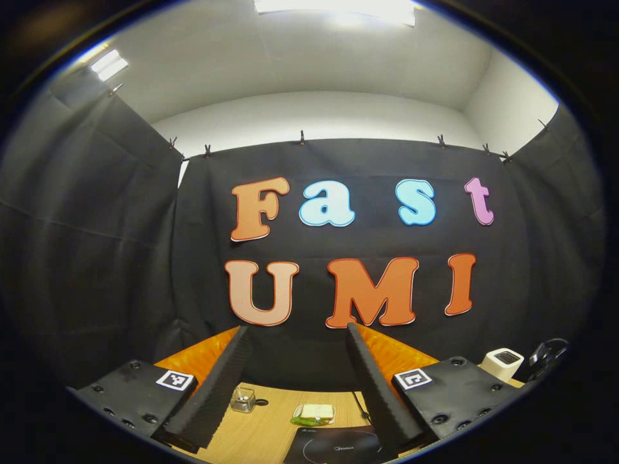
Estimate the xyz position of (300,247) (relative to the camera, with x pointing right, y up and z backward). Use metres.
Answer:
(-0.031, -0.066, -0.750)

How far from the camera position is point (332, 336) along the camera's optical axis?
669 millimetres

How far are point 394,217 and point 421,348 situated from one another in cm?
60.3

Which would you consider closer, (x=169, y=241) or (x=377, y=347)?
(x=377, y=347)

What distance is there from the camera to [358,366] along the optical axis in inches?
3.94

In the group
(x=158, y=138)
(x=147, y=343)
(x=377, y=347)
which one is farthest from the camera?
(x=158, y=138)

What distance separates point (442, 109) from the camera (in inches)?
59.66

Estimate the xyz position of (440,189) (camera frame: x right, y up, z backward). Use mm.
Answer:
(577, 209, -751)

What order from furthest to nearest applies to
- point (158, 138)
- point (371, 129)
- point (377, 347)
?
1. point (371, 129)
2. point (158, 138)
3. point (377, 347)

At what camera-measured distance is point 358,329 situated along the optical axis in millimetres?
132

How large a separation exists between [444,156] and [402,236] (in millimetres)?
567

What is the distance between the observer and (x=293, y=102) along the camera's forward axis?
5.334 feet

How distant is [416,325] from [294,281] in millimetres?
507

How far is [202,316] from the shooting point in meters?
0.736

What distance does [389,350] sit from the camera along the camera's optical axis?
0.099m

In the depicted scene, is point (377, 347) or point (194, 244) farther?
point (194, 244)

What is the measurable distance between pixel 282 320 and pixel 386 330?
390mm

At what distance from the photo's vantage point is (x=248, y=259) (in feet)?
2.507

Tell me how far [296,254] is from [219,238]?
0.342 m

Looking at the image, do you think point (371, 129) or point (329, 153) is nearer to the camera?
point (329, 153)

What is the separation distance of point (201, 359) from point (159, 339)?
792 millimetres

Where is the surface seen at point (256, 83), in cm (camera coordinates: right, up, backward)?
(-49.2, 171.1, -151.0)

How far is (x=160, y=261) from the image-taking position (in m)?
0.675
